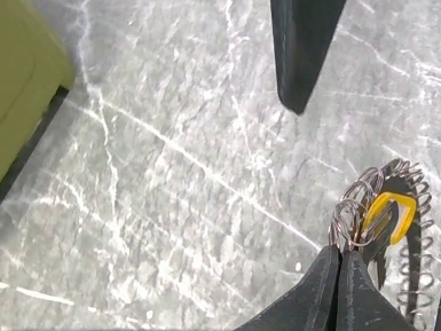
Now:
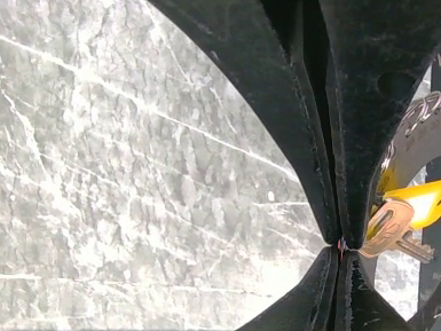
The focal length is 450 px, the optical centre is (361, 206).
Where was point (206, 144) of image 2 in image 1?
[253, 213]
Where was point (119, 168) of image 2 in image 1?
[174, 221]
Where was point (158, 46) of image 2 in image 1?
[236, 132]
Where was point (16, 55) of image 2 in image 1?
[127, 124]
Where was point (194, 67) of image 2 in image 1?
[260, 151]
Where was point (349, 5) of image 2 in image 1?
moved
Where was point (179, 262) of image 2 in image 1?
[199, 313]
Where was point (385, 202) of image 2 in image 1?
moved
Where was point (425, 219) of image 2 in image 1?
moved
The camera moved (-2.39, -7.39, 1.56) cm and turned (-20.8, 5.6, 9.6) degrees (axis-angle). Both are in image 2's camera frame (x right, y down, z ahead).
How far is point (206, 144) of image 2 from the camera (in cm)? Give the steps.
Match in image 1: (253, 213)
Lens distortion: small
With the camera's turn undone = (253, 213) rotated by (20.8, -5.6, -9.6) degrees = (186, 66)
Shift in y = 66 - 144 = -78 px
Pixels from centre = 66 - 206 = -140 px
Depth = (focal length * move down - pixels from centre * move ahead) / shift = (450 * (-7.39) - (-140) * 1.56) / (-78) = (-3325.5 - (-218.4)) / (-78) = -3107.1 / (-78) = 39.8 cm
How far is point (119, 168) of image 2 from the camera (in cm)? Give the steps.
Match in image 1: (174, 221)
Lens distortion: small
With the camera's turn undone = (174, 221) rotated by (20.8, -5.6, -9.6) degrees = (101, 88)
Shift in y = 88 - 168 = -80 px
Pixels from centre = 88 - 206 = -118 px
Depth = (focal length * move down - pixels from centre * move ahead) / shift = (450 * (-7.39) - (-118) * 1.56) / (-80) = (-3325.5 - (-184.08)) / (-80) = -3141.42 / (-80) = 39.3 cm
